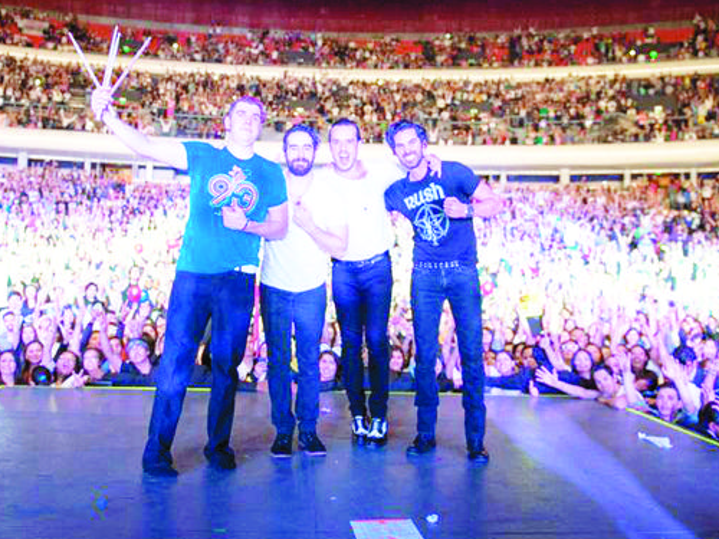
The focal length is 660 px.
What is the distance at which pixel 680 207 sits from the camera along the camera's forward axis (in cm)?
1756

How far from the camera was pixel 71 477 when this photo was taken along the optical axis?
2511mm

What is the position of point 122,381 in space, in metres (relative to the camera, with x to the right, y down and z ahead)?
(-1.74, 0.83, 4.73)

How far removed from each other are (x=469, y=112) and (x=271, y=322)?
63.4ft

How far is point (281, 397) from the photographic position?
303 cm

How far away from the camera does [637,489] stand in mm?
2662

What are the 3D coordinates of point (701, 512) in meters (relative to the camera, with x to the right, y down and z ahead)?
(1.21, 0.86, 2.43)

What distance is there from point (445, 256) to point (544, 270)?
8.06m

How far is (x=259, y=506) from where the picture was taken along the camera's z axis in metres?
2.28

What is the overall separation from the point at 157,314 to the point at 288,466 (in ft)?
14.7

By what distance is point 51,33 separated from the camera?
2049 cm

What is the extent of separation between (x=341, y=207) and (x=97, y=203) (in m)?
12.8

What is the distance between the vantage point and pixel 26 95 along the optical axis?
18.8 meters

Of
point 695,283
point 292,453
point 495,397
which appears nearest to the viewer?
point 292,453

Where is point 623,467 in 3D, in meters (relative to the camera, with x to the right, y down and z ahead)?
(1.15, 0.87, 2.97)

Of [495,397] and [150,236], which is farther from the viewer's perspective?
[150,236]

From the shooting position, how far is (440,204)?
316 centimetres

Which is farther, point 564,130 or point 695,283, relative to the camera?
point 564,130

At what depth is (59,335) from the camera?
5430 millimetres

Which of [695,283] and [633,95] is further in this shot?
[633,95]

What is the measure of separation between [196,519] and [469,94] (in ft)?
69.8

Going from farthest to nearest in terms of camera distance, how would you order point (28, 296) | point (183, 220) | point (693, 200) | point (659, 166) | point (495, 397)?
point (659, 166) > point (693, 200) > point (183, 220) > point (28, 296) > point (495, 397)

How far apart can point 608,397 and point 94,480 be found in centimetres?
340
